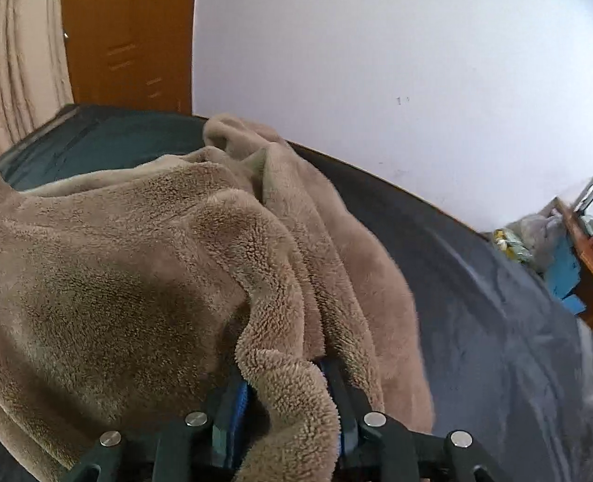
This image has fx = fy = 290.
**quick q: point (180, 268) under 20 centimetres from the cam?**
yes

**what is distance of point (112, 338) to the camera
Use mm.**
92 millimetres

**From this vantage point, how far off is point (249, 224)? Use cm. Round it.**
12 centimetres

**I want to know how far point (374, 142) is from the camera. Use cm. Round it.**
121 centimetres

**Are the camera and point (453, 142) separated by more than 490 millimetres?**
yes

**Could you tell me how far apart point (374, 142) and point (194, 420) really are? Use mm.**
1298 millimetres

